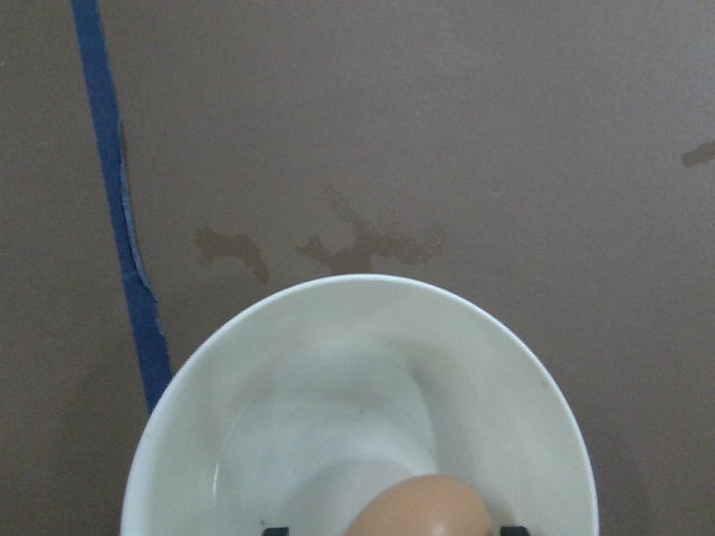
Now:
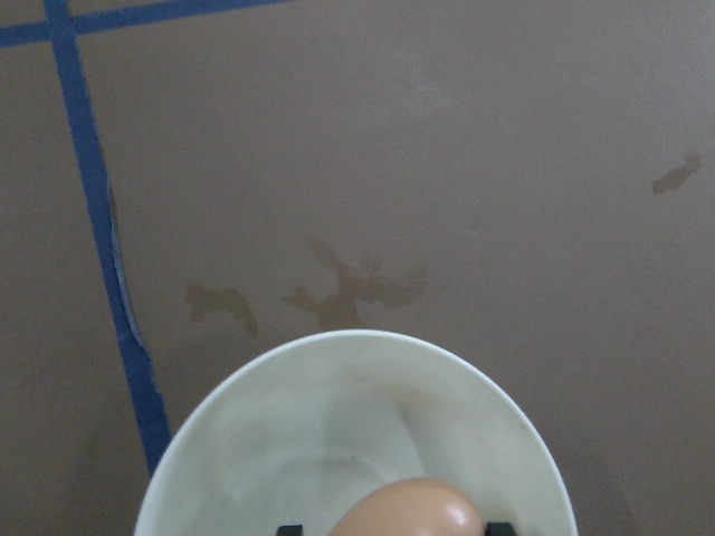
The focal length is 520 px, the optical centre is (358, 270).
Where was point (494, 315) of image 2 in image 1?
[513, 279]
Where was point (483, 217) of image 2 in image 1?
[505, 178]
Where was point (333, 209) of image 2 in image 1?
[351, 160]
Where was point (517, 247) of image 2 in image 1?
[540, 211]
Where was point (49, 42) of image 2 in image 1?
out of view
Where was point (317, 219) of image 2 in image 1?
[334, 170]
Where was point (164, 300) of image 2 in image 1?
[172, 242]
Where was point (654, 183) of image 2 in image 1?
[683, 156]
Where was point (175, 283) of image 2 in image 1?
[185, 225]
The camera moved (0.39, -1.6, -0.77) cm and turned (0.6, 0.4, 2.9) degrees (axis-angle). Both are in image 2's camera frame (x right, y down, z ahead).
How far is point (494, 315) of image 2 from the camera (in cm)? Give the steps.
Same point in image 1: (513, 279)
Lens distortion: small
Corrected for the turn = (513, 279) rotated by (-0.6, -0.4, -2.9) degrees = (509, 277)
Parallax in y = 277 - 315 = -38 px
Pixels from centre = 277 - 270 = 7 px
Depth = (focal length · move down - pixels from centre · move ahead) / parallax = (520 · (-1.6) - 7 · (-0.77)) / (-38) = (-832 - (-5.39)) / (-38) = -826.61 / (-38) = 21.8 cm
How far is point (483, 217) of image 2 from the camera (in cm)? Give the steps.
Same point in image 1: (505, 178)
Lens distortion: small
Corrected for the turn = (505, 178) rotated by (-0.6, -0.4, -2.9) degrees = (496, 177)
Parallax in y = 177 - 217 = -40 px
Pixels from centre = 177 - 270 = -93 px
Depth = (focal length · move down - pixels from centre · move ahead) / parallax = (520 · (-1.6) - (-93) · (-0.77)) / (-40) = (-832 - 71.61) / (-40) = -903.61 / (-40) = 22.6 cm
